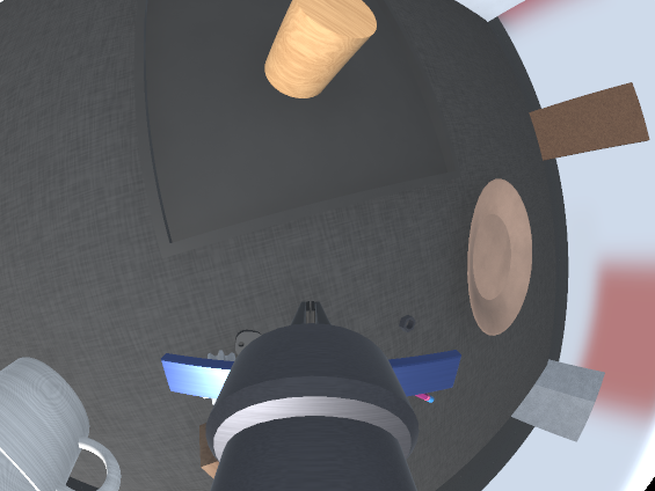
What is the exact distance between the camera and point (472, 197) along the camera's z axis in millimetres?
261

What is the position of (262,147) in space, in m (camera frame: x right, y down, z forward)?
(-0.043, -0.065, 0.160)

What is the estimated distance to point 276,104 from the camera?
0.164m

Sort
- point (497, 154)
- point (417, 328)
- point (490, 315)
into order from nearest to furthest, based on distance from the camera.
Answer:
point (417, 328) < point (490, 315) < point (497, 154)

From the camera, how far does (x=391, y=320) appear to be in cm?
21.0

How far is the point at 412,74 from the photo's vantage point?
222 mm

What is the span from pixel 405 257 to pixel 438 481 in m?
0.401

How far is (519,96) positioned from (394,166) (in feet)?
1.462

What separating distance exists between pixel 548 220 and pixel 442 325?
39.2 cm

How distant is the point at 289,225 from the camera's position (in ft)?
0.565

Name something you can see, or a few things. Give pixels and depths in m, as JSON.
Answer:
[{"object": "plate", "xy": [499, 257], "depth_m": 0.282}, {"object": "cylinder", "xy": [317, 38], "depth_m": 0.108}, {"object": "nut", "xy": [409, 323], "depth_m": 0.217}]

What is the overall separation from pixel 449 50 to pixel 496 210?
0.757 ft

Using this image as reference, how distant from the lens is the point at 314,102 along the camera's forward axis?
0.176 meters

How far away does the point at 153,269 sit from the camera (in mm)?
135

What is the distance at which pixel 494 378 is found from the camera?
30.6 centimetres

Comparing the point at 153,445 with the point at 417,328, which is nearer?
the point at 153,445

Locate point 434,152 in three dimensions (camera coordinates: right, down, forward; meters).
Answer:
(0.106, -0.090, 0.230)

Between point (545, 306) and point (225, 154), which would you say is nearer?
point (225, 154)
